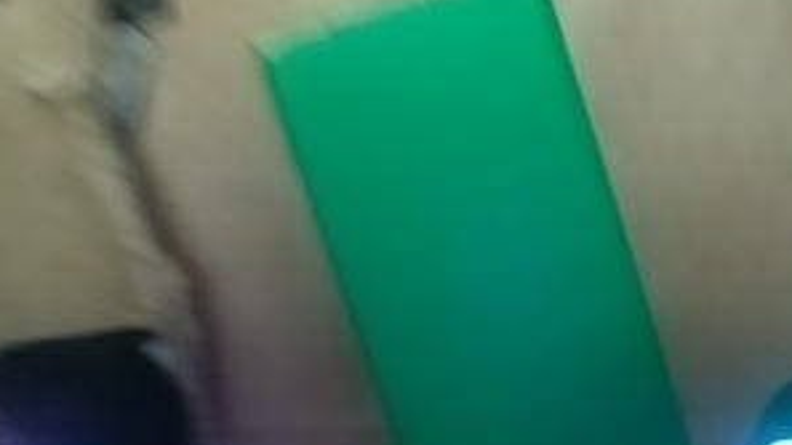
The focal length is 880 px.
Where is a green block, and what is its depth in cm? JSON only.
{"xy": [436, 110], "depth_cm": 8.6}
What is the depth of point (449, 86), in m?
0.086
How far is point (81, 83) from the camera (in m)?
0.099
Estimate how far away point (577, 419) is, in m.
0.090
